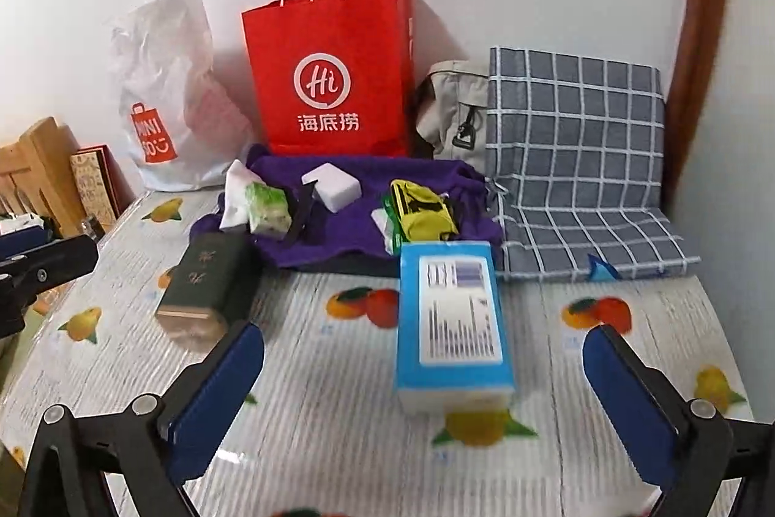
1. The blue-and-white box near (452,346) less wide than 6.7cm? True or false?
False.
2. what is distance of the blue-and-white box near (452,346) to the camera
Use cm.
28.0cm.
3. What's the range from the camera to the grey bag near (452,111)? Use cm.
53.1cm.
